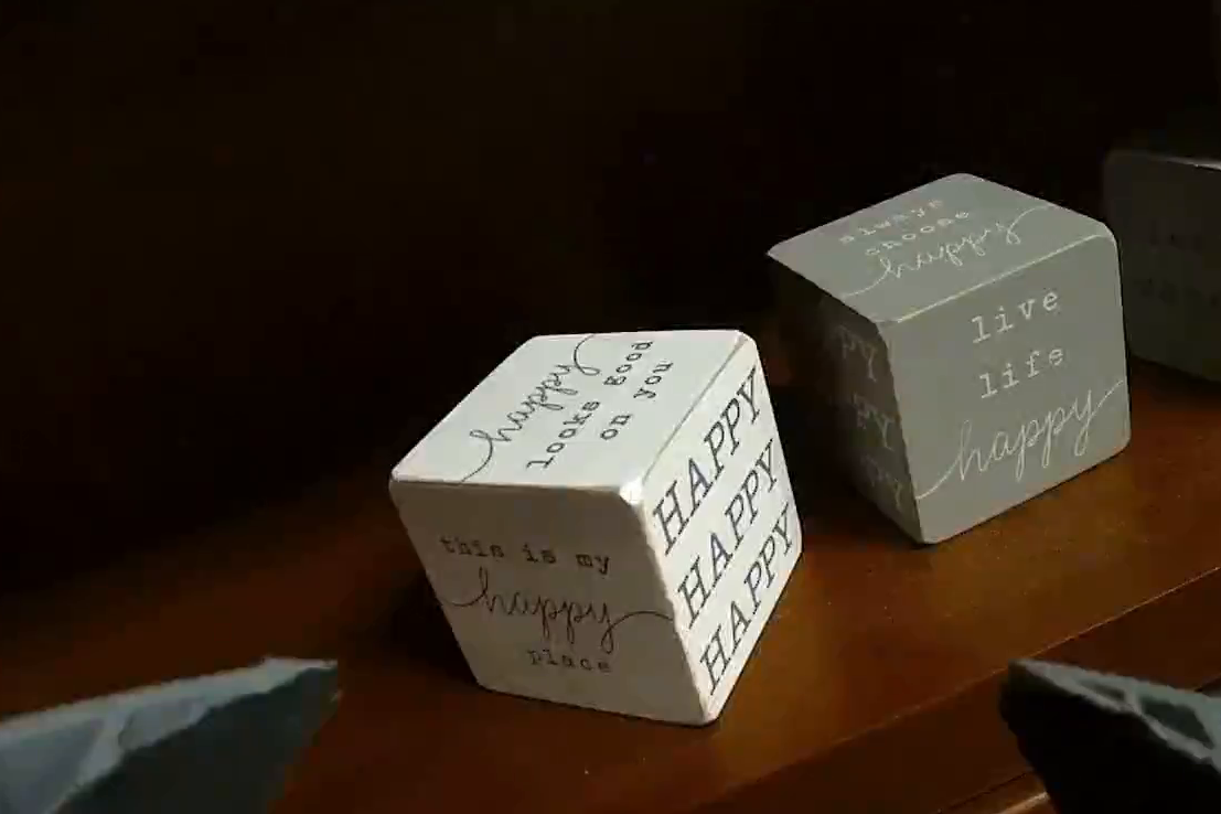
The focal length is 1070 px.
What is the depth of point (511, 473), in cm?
26.2
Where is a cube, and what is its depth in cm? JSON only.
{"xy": [599, 511], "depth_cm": 24.9}
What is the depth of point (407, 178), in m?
0.470
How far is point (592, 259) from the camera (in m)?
0.505
